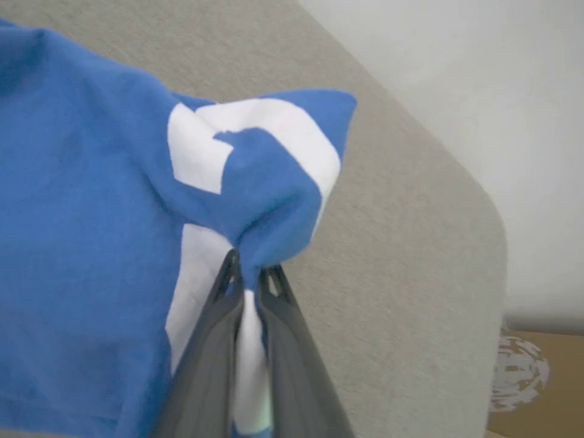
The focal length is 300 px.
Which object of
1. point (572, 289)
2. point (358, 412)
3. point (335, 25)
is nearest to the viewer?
point (358, 412)

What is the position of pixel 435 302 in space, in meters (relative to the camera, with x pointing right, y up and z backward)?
(0.112, -0.066, -0.246)

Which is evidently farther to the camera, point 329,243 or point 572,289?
point 572,289

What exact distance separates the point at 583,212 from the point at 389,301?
439 mm

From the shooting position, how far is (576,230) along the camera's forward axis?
50.1cm

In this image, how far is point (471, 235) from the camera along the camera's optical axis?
297 millimetres

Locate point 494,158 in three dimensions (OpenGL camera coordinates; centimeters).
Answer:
(29.2, 8.7, -47.5)

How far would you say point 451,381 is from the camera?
0.764ft

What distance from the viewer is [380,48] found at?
0.425 meters

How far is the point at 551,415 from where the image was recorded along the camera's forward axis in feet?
2.062

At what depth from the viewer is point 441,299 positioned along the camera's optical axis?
0.823 feet

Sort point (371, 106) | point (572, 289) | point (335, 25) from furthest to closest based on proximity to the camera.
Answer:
1. point (572, 289)
2. point (335, 25)
3. point (371, 106)

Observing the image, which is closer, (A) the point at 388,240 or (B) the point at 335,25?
(A) the point at 388,240

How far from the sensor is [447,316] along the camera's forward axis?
24.9 centimetres

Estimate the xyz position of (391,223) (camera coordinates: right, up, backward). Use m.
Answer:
(0.078, -0.004, -0.248)

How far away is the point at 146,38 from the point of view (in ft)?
0.645

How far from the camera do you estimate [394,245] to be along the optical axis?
0.242m

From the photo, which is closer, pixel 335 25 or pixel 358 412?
pixel 358 412

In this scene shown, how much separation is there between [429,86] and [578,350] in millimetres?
637

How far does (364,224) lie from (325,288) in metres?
0.063

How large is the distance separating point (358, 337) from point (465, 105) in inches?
14.80

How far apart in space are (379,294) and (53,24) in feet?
0.892

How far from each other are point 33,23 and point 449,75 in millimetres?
438
